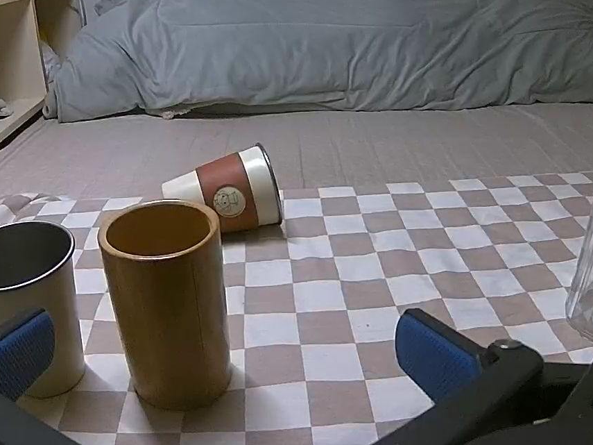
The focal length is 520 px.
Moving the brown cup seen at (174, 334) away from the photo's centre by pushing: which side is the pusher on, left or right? Right
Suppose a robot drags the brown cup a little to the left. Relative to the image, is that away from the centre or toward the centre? Away from the centre
